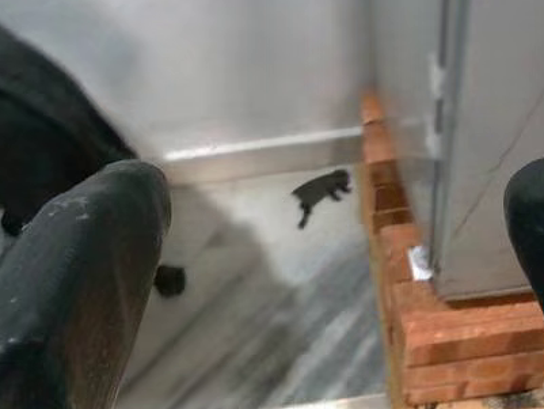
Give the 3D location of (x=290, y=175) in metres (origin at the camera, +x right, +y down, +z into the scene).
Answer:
(0.038, -0.057, 1.116)

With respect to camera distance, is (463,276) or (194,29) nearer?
(463,276)

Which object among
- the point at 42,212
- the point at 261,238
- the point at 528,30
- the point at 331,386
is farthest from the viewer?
the point at 261,238

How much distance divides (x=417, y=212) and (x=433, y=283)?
97 mm

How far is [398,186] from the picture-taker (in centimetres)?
90.5

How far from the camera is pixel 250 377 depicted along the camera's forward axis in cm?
88.6

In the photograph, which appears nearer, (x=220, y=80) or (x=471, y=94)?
(x=471, y=94)

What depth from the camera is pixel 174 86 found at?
3.266 ft

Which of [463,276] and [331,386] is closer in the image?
[463,276]

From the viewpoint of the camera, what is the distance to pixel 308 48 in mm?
943

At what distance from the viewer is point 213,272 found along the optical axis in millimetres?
1007

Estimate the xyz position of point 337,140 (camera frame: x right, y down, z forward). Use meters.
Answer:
(0.127, -0.125, 1.077)

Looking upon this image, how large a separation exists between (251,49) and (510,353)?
0.620m

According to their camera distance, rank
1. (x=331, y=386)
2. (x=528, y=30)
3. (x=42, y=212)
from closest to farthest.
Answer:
1. (x=42, y=212)
2. (x=528, y=30)
3. (x=331, y=386)

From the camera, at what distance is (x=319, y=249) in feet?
3.271

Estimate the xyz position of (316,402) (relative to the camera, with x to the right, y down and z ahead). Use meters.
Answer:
(0.067, 0.294, 0.843)

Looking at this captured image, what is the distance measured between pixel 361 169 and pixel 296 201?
0.488 ft

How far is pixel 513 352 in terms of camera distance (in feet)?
2.256

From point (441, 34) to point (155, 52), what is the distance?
0.621 meters

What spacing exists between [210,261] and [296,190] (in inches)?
8.48

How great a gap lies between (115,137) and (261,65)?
343 mm

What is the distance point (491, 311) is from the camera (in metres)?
0.664

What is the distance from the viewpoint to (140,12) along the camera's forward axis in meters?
0.891
